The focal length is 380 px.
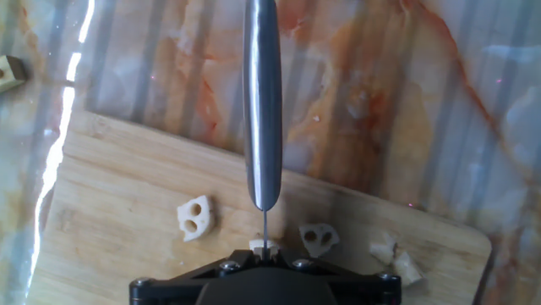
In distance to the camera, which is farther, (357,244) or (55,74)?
(55,74)

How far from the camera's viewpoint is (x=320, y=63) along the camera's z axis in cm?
30.3

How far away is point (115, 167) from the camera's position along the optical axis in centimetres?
30.1

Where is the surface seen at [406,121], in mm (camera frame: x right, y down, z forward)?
(105, -22, 302)

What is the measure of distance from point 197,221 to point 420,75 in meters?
0.205

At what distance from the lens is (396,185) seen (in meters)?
0.305

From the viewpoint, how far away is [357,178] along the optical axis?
30.6 centimetres

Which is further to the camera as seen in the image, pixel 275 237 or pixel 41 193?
pixel 41 193

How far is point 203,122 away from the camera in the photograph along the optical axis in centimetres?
31.2

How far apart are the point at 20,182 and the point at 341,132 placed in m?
0.272

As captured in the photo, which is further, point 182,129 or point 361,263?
point 182,129

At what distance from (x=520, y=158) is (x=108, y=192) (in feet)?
1.059

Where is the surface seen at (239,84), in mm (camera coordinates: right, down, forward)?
(-27, -52, 308)

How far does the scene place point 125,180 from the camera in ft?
0.988

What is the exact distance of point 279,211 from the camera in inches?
11.62

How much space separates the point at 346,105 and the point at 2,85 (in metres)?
0.277

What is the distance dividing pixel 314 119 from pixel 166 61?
129 mm

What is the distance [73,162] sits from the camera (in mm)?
303

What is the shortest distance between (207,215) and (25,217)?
0.165 metres

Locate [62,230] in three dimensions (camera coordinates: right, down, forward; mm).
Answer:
(-168, 65, 307)

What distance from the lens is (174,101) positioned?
1.025 ft
